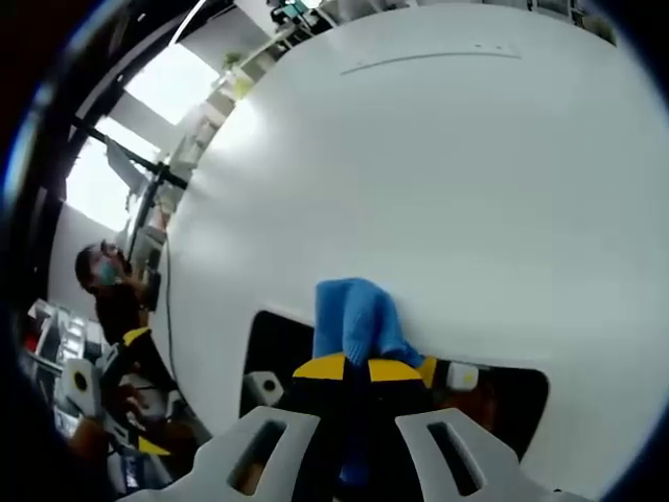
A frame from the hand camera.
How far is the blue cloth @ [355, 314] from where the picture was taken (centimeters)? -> 11 centimeters
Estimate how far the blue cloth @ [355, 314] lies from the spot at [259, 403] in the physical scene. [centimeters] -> 14 centimeters
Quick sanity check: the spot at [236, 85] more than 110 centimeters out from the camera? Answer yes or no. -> yes
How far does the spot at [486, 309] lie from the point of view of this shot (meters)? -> 0.11 meters
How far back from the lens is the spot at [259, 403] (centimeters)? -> 15 centimeters
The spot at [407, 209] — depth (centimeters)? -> 15 centimeters
